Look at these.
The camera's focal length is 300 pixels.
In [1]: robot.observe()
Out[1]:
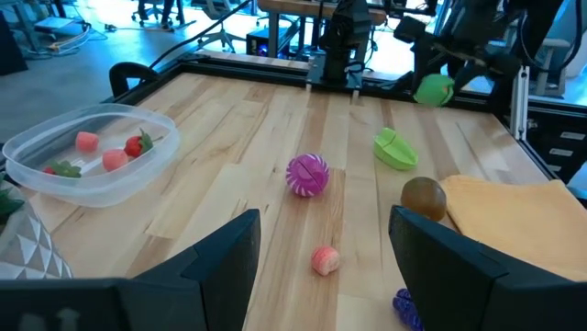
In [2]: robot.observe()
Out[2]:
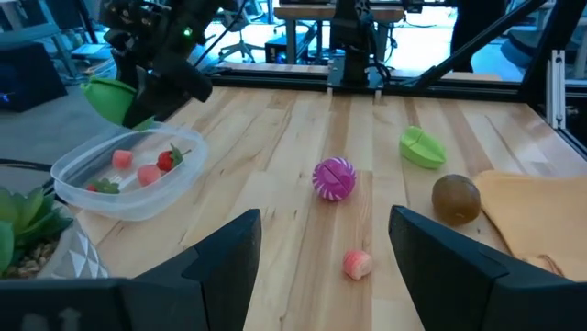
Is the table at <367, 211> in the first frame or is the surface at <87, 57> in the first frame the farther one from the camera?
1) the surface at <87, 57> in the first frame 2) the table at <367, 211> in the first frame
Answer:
1)
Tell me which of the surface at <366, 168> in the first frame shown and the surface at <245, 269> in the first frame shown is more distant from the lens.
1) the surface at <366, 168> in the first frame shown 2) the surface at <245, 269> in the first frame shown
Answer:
1)
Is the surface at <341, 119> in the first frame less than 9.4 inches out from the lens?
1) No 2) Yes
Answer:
1)
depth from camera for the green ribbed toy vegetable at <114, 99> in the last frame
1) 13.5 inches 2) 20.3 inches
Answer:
1)
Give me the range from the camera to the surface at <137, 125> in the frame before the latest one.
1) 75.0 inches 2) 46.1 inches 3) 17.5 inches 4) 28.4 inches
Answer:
3)
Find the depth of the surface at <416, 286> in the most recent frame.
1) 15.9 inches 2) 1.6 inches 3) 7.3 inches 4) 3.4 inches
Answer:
4)
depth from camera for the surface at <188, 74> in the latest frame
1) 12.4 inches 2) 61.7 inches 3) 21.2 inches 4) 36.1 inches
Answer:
1)
